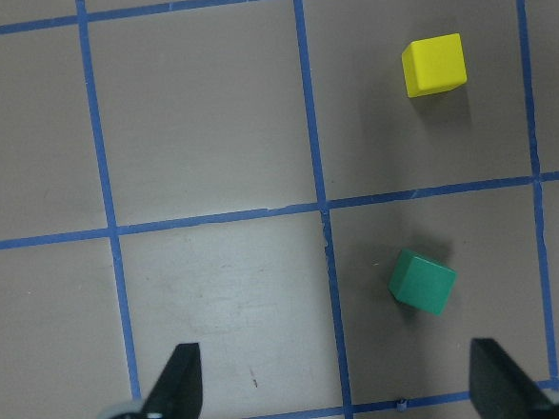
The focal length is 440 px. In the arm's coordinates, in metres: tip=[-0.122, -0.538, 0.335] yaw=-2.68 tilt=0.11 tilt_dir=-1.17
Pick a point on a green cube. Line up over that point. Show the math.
Green cube: at (422, 283)
Where the gripper would land: (309, 241)
Gap right in the image ≈ 0.113 m
Gap up in the image ≈ -0.038 m
Image right, in the arm's axes = (cos(yaw), sin(yaw)) = (cos(-2.68), sin(-2.68)) = (-0.895, -0.445)
Image up, in the arm's axes = (-sin(yaw), cos(yaw)) = (0.445, -0.895)
Move = gap right × image right + gap up × image up = 0.113 × (-0.895, -0.445) + (-0.038) × (0.445, -0.895) = (-0.118, -0.016) m
Target = tip + move = (-0.122, -0.538) + (-0.118, -0.016) = (-0.240, -0.554) m
Distance to move = √((-0.118)² + (-0.016)²) = 0.119 m
Lined up before the move (within 0.02 m)? 0.119 ≥ 0.02, so no
